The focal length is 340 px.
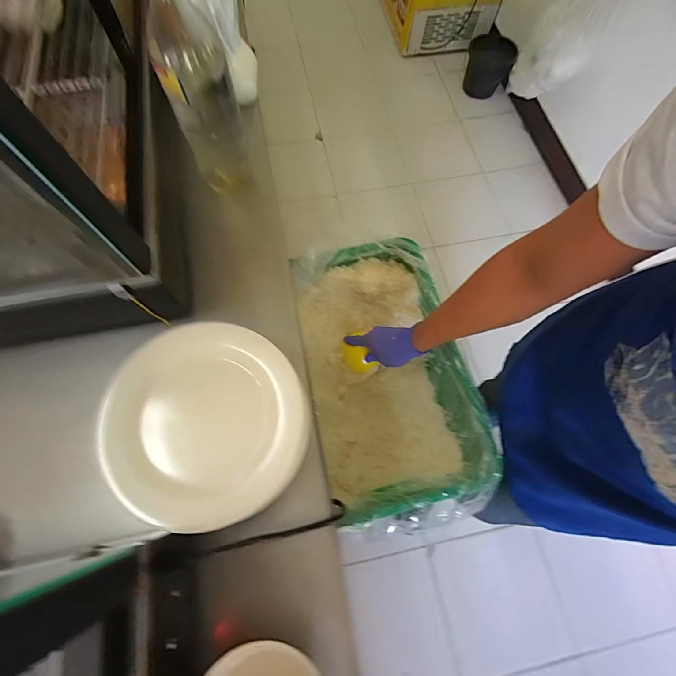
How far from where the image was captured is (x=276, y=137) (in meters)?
1.594

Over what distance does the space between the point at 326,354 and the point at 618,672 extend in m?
1.383

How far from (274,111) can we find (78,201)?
5.376 ft

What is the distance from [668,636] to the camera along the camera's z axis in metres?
1.073

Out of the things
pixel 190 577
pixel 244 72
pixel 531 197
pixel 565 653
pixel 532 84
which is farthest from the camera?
pixel 531 197

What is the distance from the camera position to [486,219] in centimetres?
165.5

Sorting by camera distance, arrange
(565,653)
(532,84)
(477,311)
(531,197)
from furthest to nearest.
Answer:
(531,197), (532,84), (565,653), (477,311)

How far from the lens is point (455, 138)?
1.726 metres

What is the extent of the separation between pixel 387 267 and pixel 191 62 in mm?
462

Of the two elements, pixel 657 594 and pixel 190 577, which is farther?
pixel 657 594

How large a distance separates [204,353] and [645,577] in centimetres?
163.8

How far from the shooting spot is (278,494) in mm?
428

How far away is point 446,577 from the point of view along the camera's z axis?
1.230 m

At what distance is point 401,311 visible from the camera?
2.444ft

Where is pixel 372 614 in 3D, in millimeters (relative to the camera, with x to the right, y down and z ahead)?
(116, 931, 1136)

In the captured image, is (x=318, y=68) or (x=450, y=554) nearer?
(x=450, y=554)

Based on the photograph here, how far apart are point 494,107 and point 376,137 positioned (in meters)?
0.677

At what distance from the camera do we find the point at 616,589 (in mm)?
1162

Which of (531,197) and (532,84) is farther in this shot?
(531,197)

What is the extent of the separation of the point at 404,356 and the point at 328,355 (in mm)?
199

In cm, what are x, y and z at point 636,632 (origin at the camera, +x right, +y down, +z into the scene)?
(96.7, 95.3, 109.3)

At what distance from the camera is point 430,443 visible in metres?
0.765

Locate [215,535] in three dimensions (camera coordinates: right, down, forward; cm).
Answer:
(-13.8, 22.2, 38.0)
